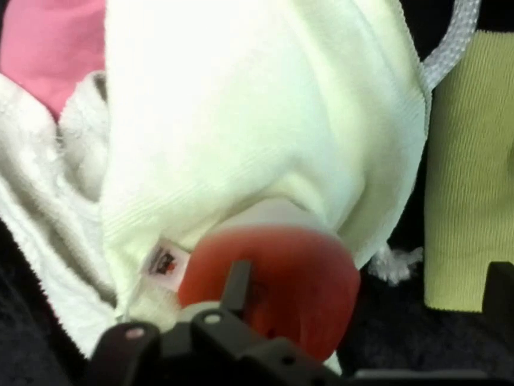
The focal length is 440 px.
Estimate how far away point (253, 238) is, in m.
0.169
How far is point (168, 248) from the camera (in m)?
0.192
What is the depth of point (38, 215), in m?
0.213
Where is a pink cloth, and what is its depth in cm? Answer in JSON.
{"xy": [53, 28], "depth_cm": 20.7}
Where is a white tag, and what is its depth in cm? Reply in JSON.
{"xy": [164, 269], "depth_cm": 19.2}
